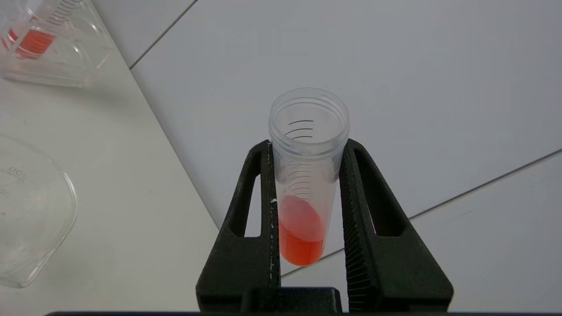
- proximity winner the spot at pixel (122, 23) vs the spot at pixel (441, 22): the spot at pixel (441, 22)
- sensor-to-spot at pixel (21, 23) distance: 26.2 cm
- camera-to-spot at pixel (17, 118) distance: 27.3 cm
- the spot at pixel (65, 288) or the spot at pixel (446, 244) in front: the spot at pixel (65, 288)
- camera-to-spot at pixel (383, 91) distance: 33.4 cm
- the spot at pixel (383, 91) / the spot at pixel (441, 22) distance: 9.1 cm
